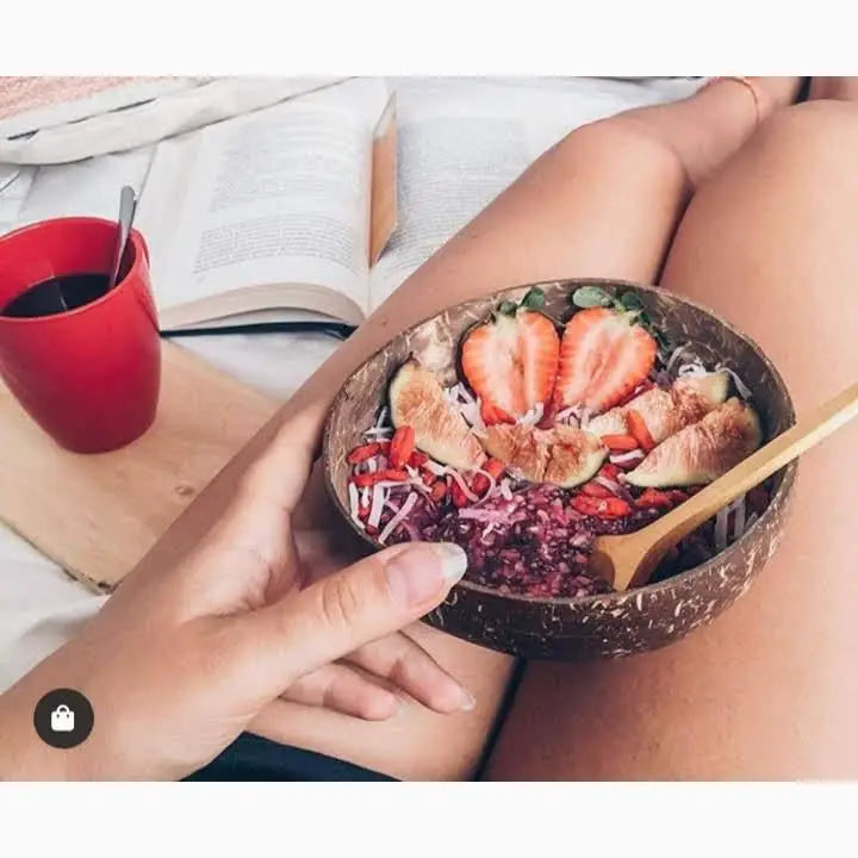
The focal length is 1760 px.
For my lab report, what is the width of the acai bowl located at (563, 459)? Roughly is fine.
It's about 13 cm across.
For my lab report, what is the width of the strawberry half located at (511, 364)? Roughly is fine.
It's about 3 cm across.
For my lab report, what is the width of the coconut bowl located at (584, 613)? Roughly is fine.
It's about 12 cm across.
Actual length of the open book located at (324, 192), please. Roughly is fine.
Around 30 cm, longest side.
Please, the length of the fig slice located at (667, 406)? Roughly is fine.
Maybe 4 cm.
